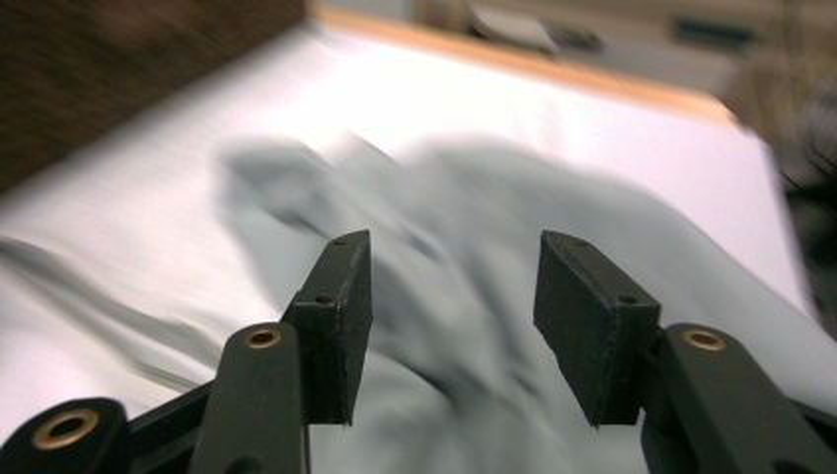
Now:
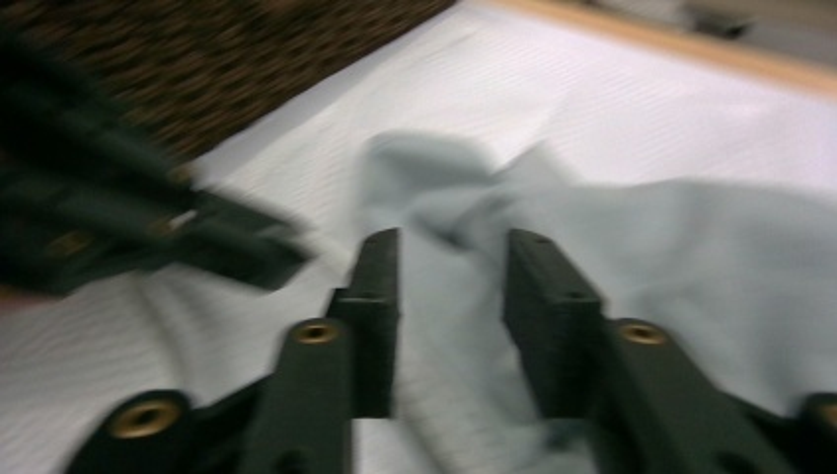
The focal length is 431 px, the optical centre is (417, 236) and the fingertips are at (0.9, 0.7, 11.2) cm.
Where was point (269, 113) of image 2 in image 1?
[116, 127]
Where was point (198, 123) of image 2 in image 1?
[45, 138]
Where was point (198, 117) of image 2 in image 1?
[46, 131]
